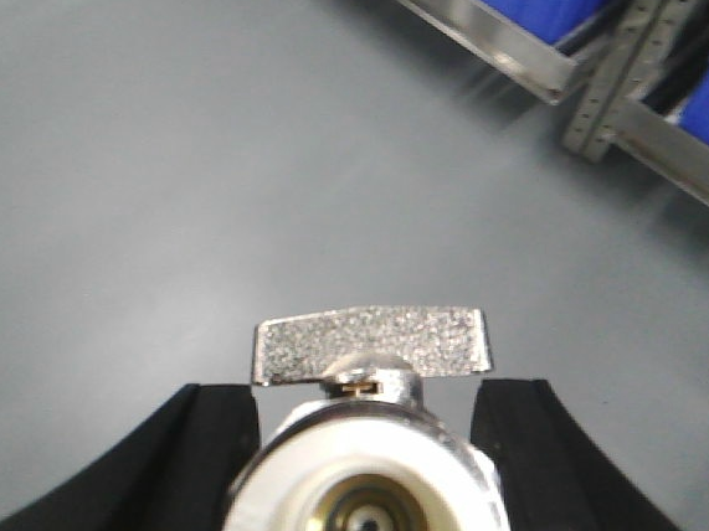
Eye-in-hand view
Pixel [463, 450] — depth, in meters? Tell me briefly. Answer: About 0.10 m from the camera.
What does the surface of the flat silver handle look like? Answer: Speckled and shiny
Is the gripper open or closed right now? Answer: It is closed around the white and metallic fitting, with its fingers held apart by it.
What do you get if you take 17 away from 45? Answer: 28
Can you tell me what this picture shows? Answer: A white and metallic fitting with a flat silver handle sits between two dark gripper fingers above a plain grey floor, with metal shelving and blue items in the upper right corner.
